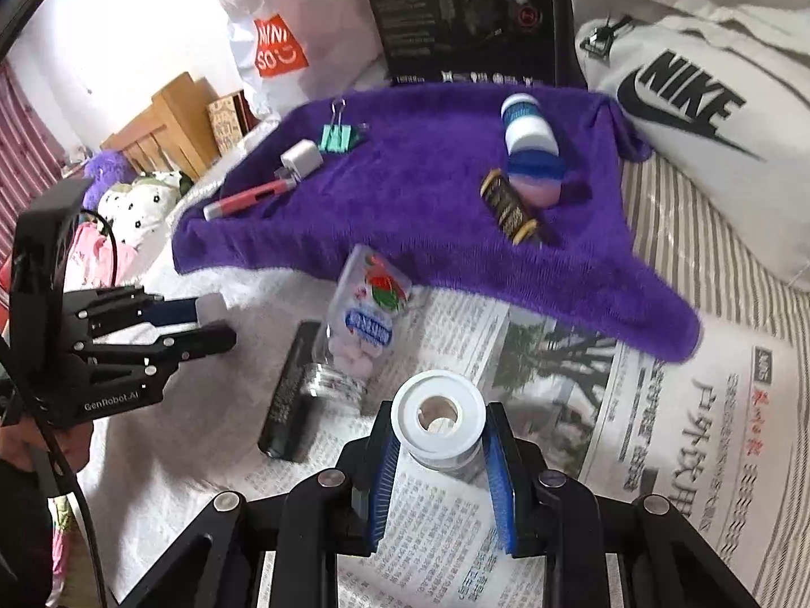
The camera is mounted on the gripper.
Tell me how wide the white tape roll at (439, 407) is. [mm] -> 28 mm
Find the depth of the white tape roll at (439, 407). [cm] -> 10.9 cm
